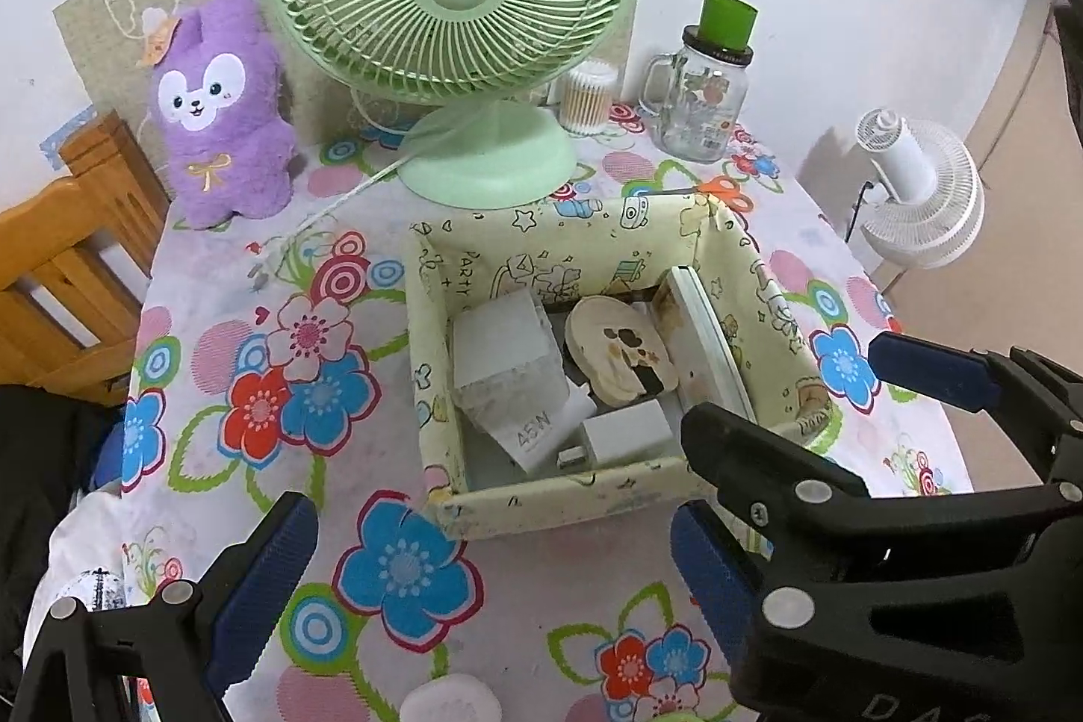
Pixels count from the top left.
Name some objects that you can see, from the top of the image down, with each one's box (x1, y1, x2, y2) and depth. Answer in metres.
glass mason jar: [640, 25, 753, 163], 0.376 m
cotton swab container: [559, 60, 619, 135], 0.395 m
fabric storage box: [405, 195, 832, 539], 0.260 m
white small box: [452, 290, 569, 435], 0.222 m
white small box: [583, 400, 674, 469], 0.234 m

